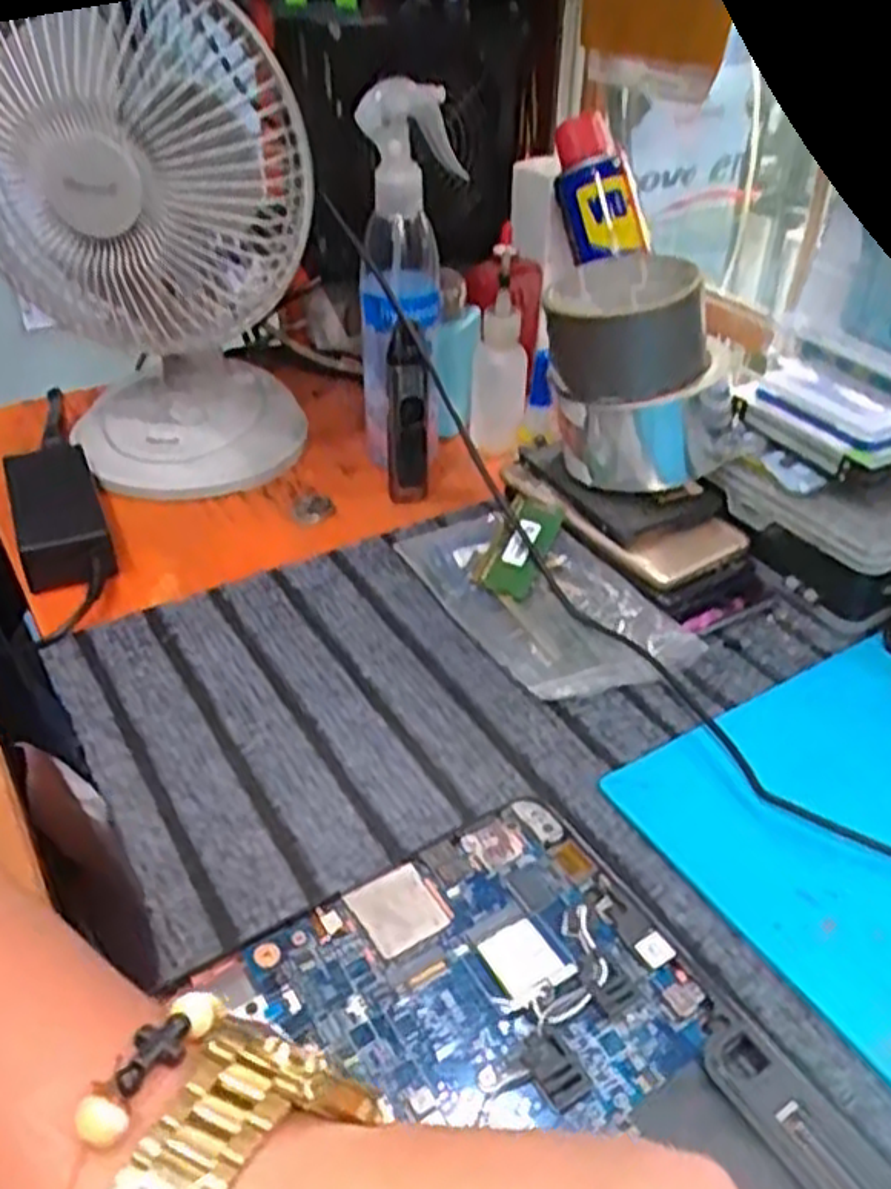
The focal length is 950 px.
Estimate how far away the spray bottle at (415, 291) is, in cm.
55.7
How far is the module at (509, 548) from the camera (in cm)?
50.1
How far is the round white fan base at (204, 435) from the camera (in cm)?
61.9
